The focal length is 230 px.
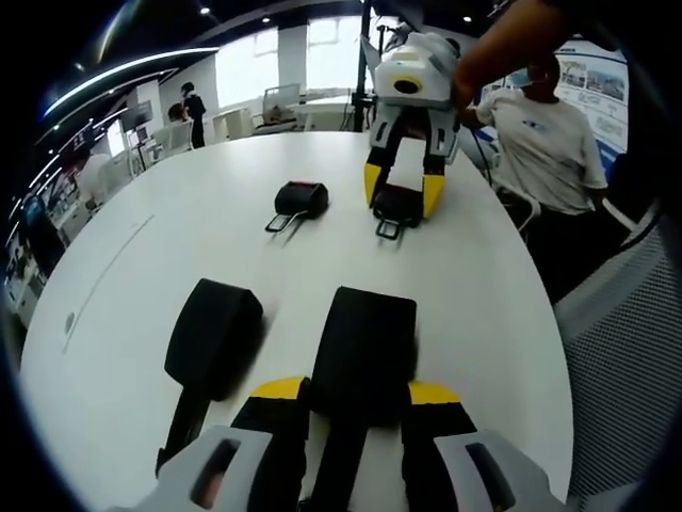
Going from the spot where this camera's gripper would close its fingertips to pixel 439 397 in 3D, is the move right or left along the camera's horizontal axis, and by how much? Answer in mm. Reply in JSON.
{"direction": "right", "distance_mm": 34}

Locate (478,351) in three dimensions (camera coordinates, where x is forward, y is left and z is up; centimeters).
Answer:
(13.7, -9.1, -5.4)

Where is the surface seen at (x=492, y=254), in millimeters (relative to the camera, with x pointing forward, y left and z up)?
(207, -150, 23)

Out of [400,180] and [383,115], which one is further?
[400,180]

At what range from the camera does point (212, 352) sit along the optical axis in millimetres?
107

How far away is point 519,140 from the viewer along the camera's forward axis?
55.2cm

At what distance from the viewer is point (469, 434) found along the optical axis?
0.169 feet

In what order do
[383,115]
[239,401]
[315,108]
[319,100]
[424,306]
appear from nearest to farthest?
[239,401], [424,306], [383,115], [315,108], [319,100]

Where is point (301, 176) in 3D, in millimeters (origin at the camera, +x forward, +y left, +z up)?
(320, 79, 153)

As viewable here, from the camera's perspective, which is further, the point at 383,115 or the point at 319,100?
the point at 319,100

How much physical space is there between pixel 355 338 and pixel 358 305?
0.020 metres

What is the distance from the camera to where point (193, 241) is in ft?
0.712

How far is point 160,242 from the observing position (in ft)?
0.722

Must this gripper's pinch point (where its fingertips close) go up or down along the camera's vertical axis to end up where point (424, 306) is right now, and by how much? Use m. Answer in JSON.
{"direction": "up", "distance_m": 0.035}

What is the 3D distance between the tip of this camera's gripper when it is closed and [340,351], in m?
0.022

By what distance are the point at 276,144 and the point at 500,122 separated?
85.5 cm

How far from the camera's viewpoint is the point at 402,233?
0.733 feet

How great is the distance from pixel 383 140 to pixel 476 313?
206mm

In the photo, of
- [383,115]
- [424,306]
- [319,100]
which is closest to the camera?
[424,306]

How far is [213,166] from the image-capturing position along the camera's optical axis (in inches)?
15.83

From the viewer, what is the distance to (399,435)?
0.337 feet

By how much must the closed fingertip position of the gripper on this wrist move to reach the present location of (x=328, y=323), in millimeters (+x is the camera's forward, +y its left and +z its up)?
(6, 16, 32)

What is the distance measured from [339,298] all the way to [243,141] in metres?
0.687

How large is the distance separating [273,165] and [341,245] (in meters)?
0.267

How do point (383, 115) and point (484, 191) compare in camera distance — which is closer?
point (383, 115)

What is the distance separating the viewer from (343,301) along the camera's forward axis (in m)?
0.129

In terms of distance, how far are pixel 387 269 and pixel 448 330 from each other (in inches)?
2.82
